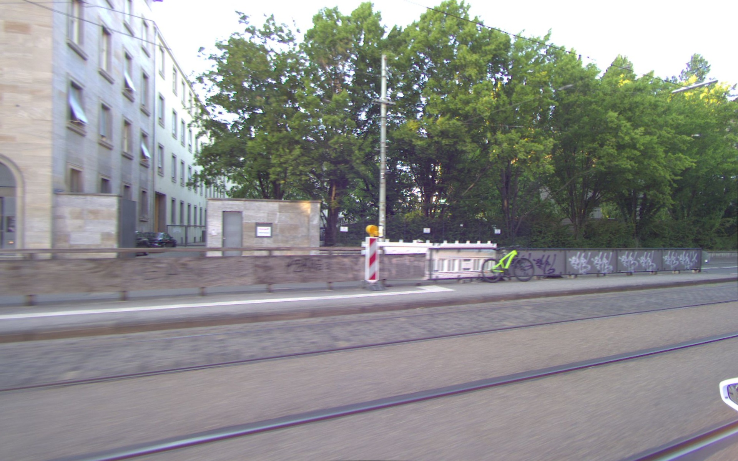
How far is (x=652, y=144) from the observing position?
23.3 m

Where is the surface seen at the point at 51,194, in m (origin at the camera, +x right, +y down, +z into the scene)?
(-14.87, -1.74, 17.56)

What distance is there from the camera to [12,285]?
6771 mm

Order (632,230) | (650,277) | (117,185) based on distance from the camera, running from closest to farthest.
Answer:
(650,277) < (117,185) < (632,230)

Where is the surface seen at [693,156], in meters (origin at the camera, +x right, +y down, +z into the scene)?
(22.32, -5.14, 26.22)

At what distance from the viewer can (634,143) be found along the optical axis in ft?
72.4

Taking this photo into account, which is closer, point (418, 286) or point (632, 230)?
point (418, 286)

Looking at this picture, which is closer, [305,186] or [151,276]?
[151,276]

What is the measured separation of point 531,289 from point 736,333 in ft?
12.9

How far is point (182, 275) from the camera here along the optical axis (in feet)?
25.8

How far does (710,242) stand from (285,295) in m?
39.5

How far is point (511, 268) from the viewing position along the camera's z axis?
11364 millimetres

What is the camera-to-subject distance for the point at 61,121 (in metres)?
18.3

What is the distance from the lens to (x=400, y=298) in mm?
7710

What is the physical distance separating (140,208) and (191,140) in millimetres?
19187

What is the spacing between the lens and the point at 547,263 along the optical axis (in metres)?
12.2

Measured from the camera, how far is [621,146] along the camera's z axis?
841 inches

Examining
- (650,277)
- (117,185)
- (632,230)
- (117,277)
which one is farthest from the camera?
(632,230)

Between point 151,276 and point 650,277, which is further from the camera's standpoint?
point 650,277

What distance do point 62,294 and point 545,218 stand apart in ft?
84.9

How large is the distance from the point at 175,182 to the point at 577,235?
1457 inches

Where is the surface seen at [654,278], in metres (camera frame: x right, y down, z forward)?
(8.65, 1.34, 11.57)

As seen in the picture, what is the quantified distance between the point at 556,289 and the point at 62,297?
11.6m
